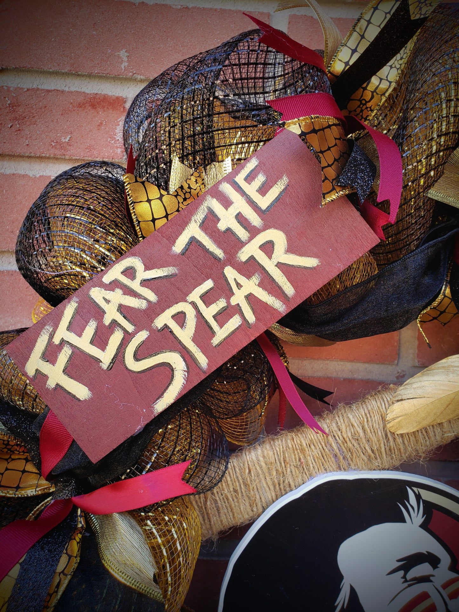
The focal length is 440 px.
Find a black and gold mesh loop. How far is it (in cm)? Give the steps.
Pixel: (75, 230)
Opposite edges: (37, 291), (115, 164)
Span in the image = √((115 - 37)² + (291 - 164)²) = 149 px
Actual span ≈ 10.6 cm
Depth = focal length · actual span / span in the image = 440 · 10.6 / 149 = 31.3 cm
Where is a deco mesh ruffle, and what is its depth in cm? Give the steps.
Pixel: (214, 107)
Opposite edges: (126, 147), (299, 61)
Span in the image = √((299 - 126)² + (147 - 61)²) = 193 px
Actual span ≈ 13.4 cm
Depth = focal length · actual span / span in the image = 440 · 13.4 / 193 = 30.5 cm
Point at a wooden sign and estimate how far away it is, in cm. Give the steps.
Pixel: (191, 295)
Opposite edges: (50, 405), (319, 194)
Span in the image = √((319 - 50)² + (405 - 194)²) = 342 px
Actual span ≈ 22.0 cm
Depth = focal length · actual span / span in the image = 440 · 22.0 / 342 = 28.3 cm
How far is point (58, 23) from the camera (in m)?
0.44
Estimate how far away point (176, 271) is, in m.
0.29
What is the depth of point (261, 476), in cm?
42.4
